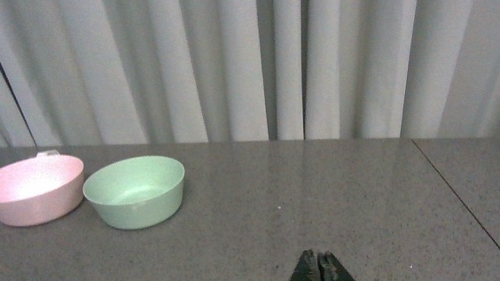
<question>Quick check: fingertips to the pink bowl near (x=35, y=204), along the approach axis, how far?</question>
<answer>around 10.1 inches</answer>
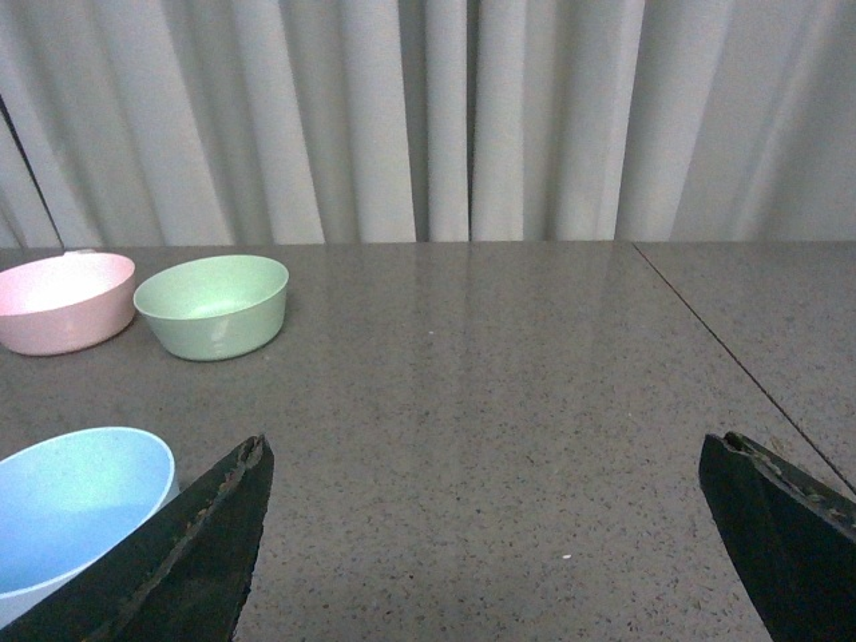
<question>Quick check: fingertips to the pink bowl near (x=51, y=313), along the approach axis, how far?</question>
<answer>around 10.6 inches</answer>
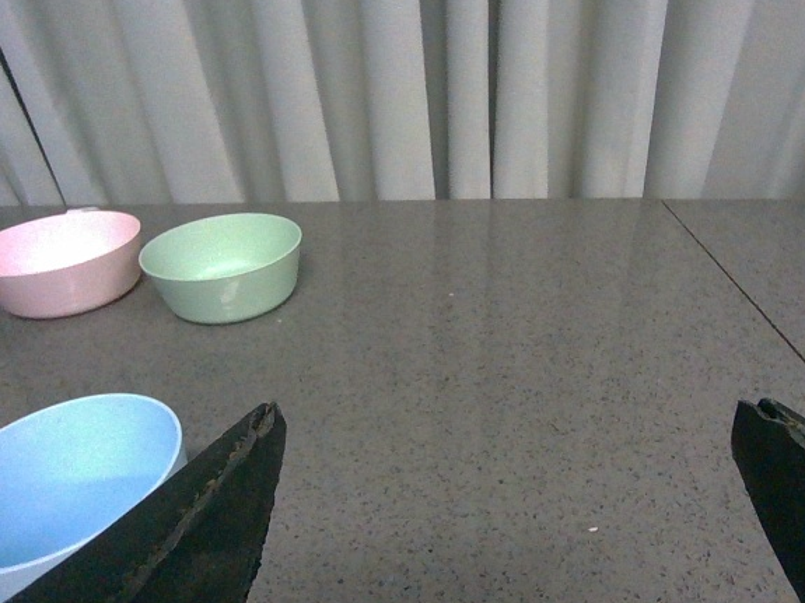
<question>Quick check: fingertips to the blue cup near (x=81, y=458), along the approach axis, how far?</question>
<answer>around 3.2 inches</answer>
